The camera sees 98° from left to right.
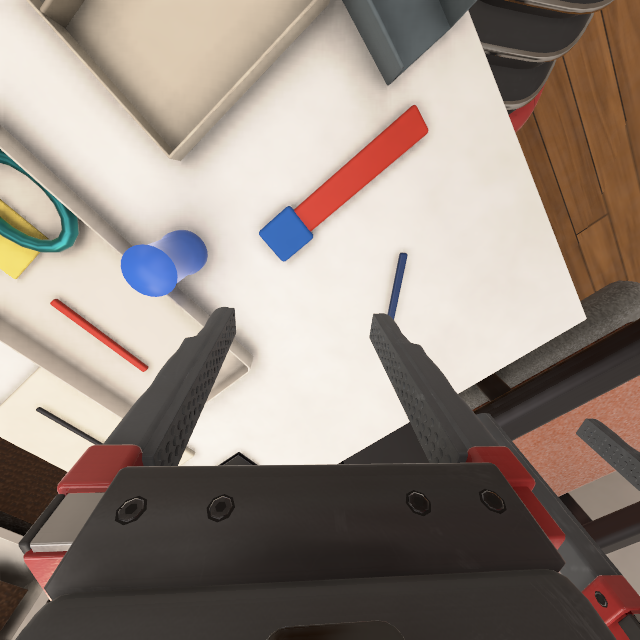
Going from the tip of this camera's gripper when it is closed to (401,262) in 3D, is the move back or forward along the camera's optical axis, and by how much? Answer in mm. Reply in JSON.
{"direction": "forward", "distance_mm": 214}

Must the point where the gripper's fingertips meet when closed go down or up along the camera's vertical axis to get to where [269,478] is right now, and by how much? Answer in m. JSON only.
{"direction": "down", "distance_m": 0.030}

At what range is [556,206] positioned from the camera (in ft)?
3.58

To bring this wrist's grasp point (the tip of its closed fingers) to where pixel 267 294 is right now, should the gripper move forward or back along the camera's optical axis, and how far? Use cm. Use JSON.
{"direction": "forward", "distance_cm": 23.2}

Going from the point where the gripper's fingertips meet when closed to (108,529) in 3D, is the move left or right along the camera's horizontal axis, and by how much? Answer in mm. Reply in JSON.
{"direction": "left", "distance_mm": 26}

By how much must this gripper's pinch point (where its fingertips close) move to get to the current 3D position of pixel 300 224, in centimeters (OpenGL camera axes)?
(-1.5, 12.1, -18.0)

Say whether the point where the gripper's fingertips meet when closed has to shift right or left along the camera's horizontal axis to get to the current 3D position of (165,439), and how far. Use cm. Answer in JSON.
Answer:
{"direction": "left", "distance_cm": 3.4}

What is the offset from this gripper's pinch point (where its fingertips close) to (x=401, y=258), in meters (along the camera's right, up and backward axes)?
(0.120, 0.086, -0.212)

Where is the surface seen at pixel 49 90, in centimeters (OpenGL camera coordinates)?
(-28.2, 23.9, -29.0)

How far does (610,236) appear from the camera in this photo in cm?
115.5

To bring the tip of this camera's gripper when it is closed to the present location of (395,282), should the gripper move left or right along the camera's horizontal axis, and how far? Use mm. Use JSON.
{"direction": "right", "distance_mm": 116}

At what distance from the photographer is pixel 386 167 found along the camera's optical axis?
1.087 feet

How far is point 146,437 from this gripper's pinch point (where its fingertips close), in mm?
105

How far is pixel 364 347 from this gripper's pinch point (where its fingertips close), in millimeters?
294

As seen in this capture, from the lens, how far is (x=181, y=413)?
0.09 metres

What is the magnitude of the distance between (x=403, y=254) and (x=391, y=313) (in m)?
0.09

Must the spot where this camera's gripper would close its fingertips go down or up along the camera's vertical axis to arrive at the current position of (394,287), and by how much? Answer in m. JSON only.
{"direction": "up", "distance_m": 0.048}

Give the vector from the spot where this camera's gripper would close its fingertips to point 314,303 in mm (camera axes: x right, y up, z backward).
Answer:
(1, 26, -242)
